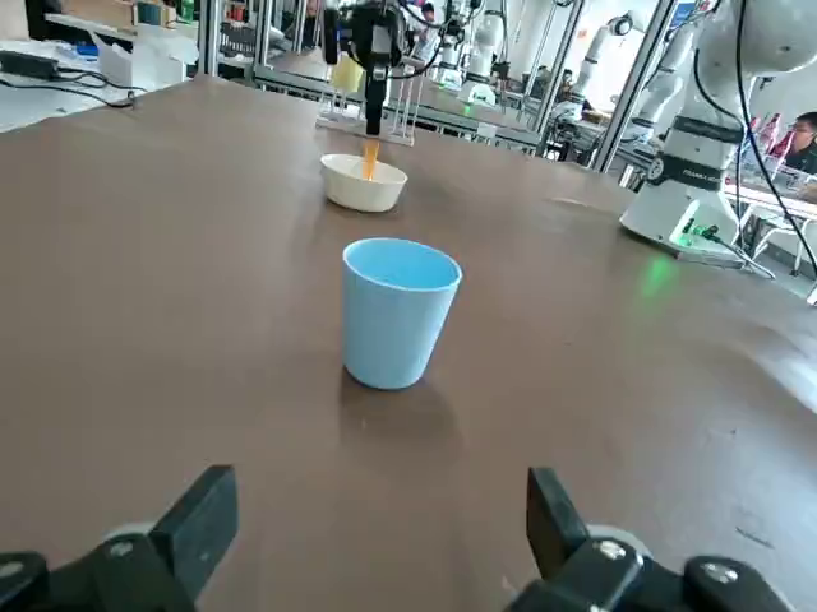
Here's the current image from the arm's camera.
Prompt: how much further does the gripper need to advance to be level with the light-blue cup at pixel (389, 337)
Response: Around 15.2 centimeters to go.

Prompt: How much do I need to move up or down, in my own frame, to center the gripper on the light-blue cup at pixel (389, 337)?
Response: Target offset 1.7 centimeters up.

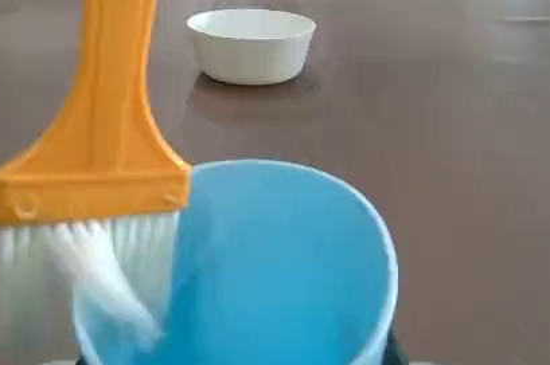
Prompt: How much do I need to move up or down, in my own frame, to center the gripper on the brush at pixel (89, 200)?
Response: Target offset 4.7 centimeters up.

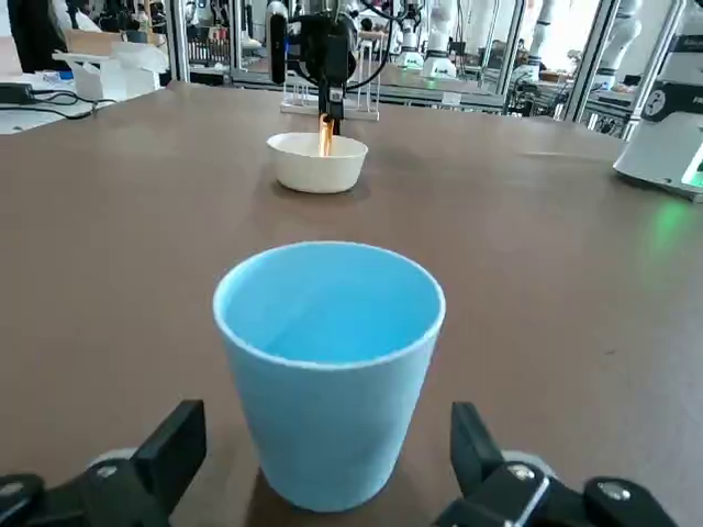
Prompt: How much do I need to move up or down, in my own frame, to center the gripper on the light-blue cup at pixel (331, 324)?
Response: Target offset 2.4 centimeters up.

